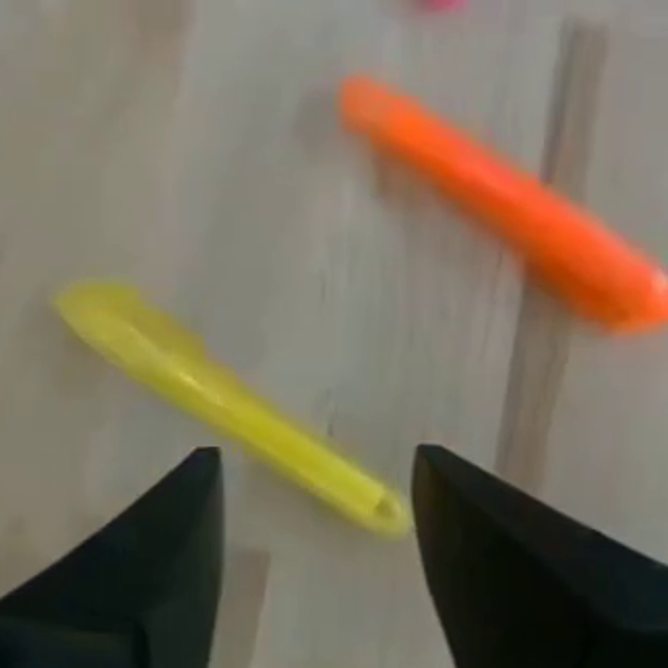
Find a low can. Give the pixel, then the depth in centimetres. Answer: Not in view
Is the short yellow marker at (228, 422) at a distance of less than 5 cm from the tips of the gripper fingers? Answer: Yep
By how much, and which way, is the orange marker at (507, 201) off to the side of the gripper (centimetres)? Answer: Right: 4.0 cm
